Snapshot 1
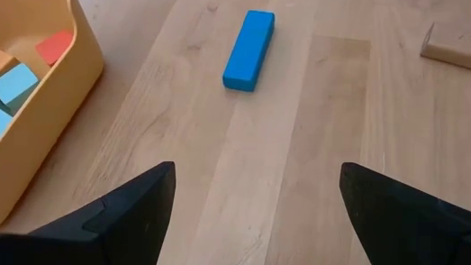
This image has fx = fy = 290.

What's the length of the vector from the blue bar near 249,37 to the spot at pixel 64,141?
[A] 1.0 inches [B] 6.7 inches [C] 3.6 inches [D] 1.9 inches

[B]

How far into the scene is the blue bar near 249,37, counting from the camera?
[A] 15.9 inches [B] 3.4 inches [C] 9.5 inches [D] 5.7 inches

[C]

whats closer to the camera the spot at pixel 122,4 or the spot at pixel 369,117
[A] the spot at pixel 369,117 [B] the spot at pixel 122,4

[A]

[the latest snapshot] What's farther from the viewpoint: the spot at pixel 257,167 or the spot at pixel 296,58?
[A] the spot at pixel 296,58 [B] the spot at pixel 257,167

[A]

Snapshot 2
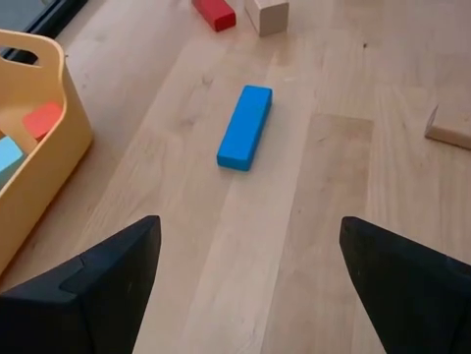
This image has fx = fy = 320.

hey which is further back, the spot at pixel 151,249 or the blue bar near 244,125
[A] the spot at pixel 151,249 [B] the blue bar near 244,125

[B]

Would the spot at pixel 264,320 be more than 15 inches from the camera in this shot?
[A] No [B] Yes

[A]

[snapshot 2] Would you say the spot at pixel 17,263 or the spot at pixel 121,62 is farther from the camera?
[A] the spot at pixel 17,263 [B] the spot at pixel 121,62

[B]

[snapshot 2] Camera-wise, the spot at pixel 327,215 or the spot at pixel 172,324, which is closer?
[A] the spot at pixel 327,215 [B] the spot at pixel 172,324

[B]

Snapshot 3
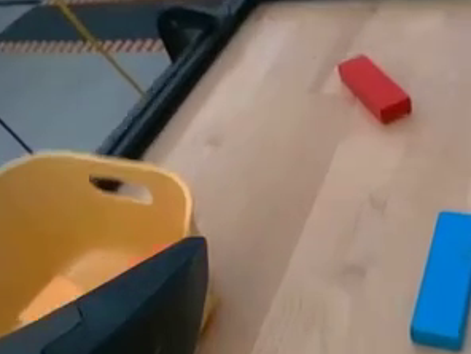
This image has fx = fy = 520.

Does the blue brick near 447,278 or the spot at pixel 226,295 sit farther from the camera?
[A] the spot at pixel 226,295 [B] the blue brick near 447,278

[A]

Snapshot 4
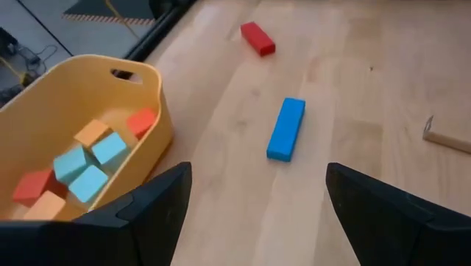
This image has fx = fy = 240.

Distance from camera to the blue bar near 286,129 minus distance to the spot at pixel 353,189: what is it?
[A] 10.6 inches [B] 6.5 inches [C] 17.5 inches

[B]

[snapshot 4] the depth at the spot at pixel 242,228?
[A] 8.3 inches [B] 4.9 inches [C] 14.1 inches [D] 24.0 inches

[A]

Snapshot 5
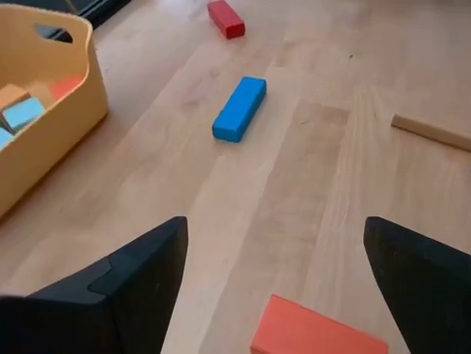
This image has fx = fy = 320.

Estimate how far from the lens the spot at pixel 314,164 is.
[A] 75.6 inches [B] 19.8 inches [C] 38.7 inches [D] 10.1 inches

[D]

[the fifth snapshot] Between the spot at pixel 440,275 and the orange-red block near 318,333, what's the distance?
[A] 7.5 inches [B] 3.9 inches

[B]

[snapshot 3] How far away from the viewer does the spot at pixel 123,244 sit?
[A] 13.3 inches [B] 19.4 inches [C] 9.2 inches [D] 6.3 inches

[A]

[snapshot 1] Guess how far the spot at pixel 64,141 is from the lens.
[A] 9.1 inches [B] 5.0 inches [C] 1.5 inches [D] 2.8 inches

[A]

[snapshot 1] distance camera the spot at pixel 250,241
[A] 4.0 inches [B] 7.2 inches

[B]

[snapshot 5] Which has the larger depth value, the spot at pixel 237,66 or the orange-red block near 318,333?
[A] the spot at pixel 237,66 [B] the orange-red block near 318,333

[A]

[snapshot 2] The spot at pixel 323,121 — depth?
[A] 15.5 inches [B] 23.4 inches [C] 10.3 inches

[C]

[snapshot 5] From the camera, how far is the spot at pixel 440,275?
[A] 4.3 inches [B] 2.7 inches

[B]

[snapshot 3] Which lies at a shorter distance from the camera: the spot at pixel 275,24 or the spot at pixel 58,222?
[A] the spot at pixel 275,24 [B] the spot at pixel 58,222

[B]

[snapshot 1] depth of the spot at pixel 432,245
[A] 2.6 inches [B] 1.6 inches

[A]

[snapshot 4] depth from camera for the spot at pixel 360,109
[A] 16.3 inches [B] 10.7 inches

[B]

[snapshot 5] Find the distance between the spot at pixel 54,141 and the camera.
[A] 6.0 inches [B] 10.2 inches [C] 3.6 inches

[B]

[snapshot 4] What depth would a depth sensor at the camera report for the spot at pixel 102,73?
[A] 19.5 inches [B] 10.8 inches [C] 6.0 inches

[B]

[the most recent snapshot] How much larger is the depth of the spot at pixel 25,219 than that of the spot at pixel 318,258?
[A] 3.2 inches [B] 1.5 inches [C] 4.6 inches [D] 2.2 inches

[B]

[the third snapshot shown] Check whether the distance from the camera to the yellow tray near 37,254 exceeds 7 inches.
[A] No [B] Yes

[B]

